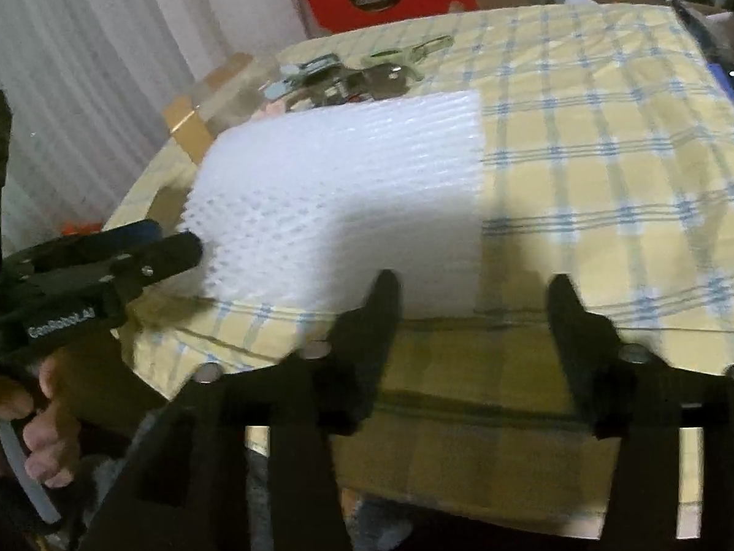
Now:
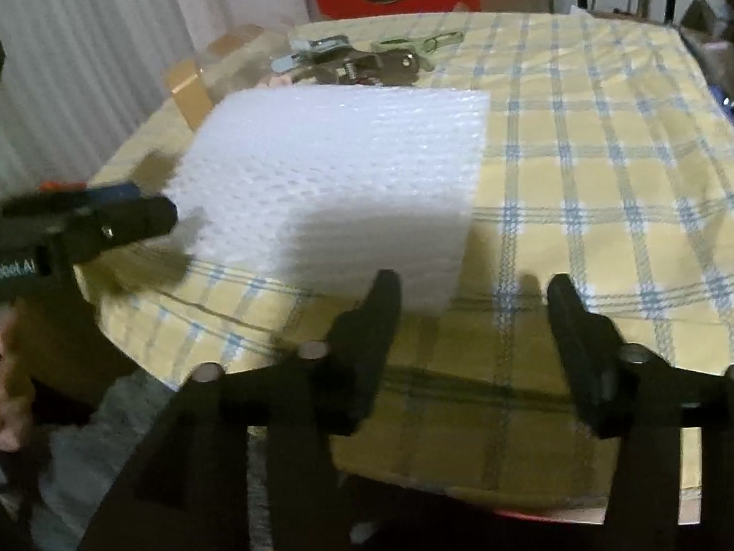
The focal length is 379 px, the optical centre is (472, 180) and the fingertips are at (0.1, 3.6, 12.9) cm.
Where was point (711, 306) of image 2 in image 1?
[710, 311]
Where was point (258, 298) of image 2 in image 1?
[264, 327]
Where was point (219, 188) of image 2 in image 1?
[231, 227]
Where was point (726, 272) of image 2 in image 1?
[728, 271]
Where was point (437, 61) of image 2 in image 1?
[426, 70]
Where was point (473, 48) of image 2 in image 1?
[461, 51]
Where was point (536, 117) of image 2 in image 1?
[525, 119]
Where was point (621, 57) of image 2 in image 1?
[613, 44]
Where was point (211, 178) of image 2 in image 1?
[221, 218]
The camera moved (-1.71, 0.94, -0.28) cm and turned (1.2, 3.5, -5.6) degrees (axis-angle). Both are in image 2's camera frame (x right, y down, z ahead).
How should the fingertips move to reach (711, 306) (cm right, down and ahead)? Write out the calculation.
Same point in image 1: (710, 311)
Lens distortion: too large to triangulate
Estimated depth ~ 12.0 cm
Right of the camera ~ 9.3 cm
Down from the camera ~ 4.9 cm
From the fingertips = (right, down, depth) - fingertips = (9.3, 4.9, 12.0) - (0.1, 3.6, 12.9) = (9.2, 1.3, -0.9) cm
If I closed now, would that point be between the fingertips? no
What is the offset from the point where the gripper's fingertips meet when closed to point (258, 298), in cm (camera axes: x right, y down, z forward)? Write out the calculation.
Same point in image 1: (264, 327)
Lens distortion: too large to triangulate
Estimated depth ~ 14.7 cm
Right of the camera ~ -9.8 cm
Down from the camera ~ 5.4 cm
From the fingertips = (right, down, depth) - fingertips = (-9.8, 5.4, 14.7) - (0.1, 3.6, 12.9) = (-9.9, 1.8, 1.8) cm
If I closed now, would that point be between the fingertips? no
